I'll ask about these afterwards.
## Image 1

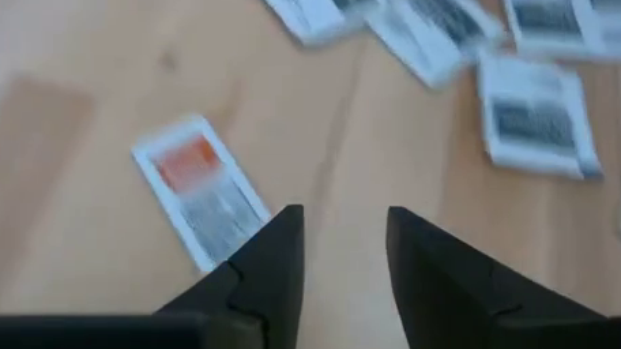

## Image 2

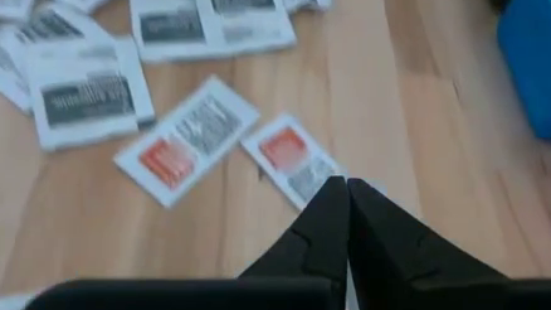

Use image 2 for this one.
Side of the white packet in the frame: left.
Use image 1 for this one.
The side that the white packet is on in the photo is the left.
